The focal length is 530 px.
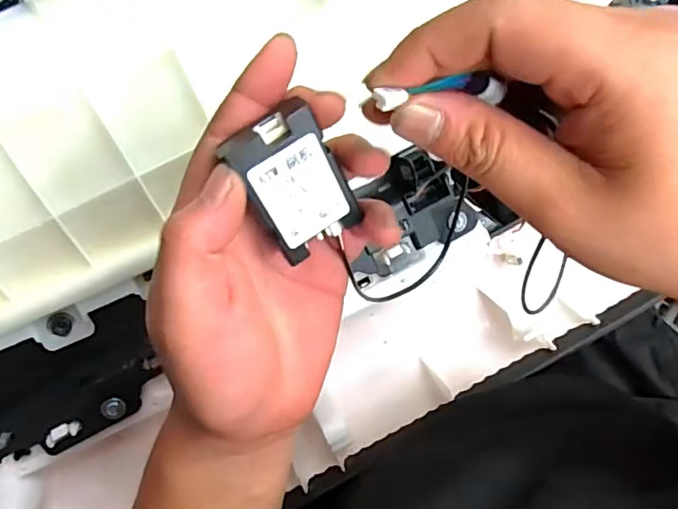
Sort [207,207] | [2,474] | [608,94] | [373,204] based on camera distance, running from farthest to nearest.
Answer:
[2,474]
[373,204]
[207,207]
[608,94]

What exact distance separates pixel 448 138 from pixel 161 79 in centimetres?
17.5

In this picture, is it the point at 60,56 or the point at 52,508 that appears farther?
the point at 52,508

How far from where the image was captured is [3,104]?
10.47 inches

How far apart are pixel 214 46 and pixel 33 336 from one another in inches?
7.75

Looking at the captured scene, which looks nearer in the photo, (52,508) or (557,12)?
(557,12)

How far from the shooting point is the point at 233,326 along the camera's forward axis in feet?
0.651

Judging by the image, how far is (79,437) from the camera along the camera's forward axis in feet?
1.086

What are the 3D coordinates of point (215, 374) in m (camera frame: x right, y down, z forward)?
(-0.045, 0.044, 0.195)

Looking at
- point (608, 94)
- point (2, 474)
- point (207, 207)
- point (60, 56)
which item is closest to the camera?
point (608, 94)

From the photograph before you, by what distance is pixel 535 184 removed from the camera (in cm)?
16.9

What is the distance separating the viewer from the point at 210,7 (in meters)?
0.275

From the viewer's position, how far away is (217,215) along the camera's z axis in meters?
0.186

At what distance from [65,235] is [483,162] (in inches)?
9.43

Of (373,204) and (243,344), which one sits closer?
(243,344)

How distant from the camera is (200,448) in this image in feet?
0.724

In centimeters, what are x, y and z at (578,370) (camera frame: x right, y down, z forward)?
(18.2, 8.8, 40.3)

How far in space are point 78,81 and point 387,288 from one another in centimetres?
21.5

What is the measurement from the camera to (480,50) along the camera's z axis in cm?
15.7

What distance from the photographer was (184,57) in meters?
0.279

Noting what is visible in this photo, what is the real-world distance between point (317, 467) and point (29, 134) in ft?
0.847

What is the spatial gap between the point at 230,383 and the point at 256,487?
0.245ft

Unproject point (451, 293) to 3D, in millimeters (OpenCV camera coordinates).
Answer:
(83, 29, 392)
